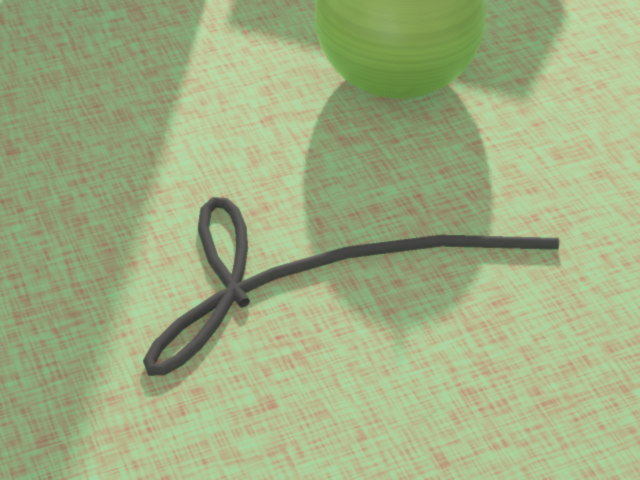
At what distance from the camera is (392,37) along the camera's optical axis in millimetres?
598

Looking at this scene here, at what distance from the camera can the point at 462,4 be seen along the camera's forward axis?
604 mm

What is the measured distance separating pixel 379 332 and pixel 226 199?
0.088 m

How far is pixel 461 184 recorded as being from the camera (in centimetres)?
60.2

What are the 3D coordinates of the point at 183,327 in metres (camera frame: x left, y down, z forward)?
(0.049, 0.031, 0.538)

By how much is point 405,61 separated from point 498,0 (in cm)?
11.5

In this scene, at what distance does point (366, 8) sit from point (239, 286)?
0.424 feet

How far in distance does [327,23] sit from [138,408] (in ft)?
0.622

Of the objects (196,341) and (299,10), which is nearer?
(196,341)

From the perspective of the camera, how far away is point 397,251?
1.872ft

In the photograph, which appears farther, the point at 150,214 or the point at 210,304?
the point at 150,214

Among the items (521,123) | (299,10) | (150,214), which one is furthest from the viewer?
(299,10)

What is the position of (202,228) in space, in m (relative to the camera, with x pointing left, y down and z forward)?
(0.045, -0.004, 0.574)

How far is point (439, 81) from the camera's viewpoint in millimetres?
618

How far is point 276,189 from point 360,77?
0.200ft

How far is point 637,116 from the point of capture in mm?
637

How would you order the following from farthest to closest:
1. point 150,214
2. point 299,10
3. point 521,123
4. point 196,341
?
point 299,10 > point 521,123 > point 150,214 > point 196,341

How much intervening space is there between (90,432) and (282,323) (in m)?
0.082

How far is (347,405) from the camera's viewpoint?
20.30 inches

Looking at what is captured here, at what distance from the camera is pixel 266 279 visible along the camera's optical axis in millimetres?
556

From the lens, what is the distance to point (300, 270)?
0.561 m

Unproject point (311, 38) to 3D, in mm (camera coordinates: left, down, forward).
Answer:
(4, -91, 674)

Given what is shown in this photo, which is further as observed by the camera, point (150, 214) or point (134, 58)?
point (134, 58)
